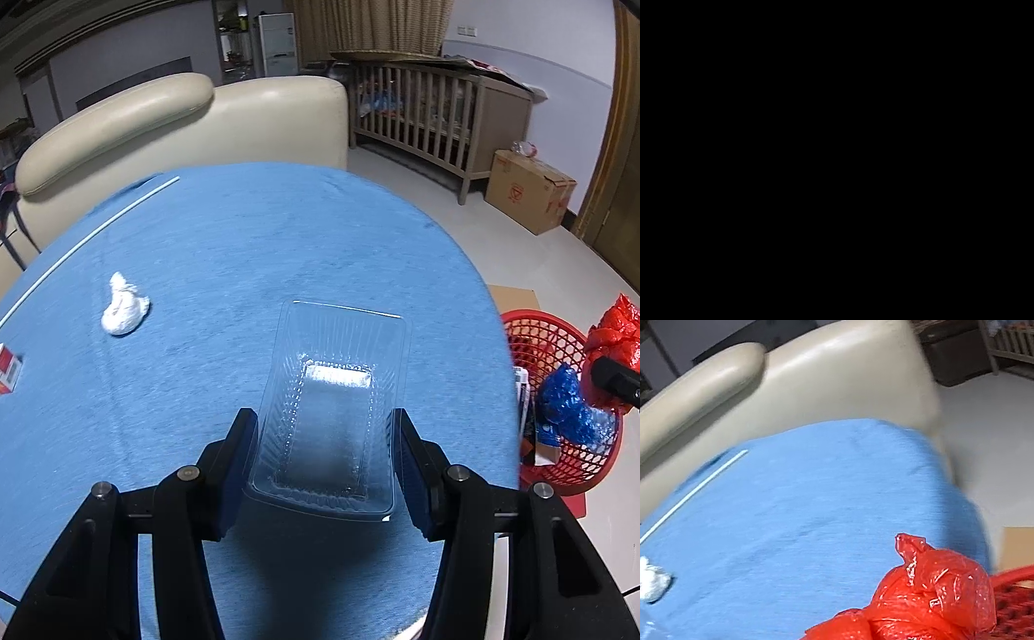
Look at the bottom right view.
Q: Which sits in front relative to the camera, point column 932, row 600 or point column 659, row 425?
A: Of point column 932, row 600 and point column 659, row 425, the one in front from the camera's view is point column 932, row 600.
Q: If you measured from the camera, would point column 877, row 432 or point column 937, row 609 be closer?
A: Of point column 877, row 432 and point column 937, row 609, the lower depth value goes to point column 937, row 609.
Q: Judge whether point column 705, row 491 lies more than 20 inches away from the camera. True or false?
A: true
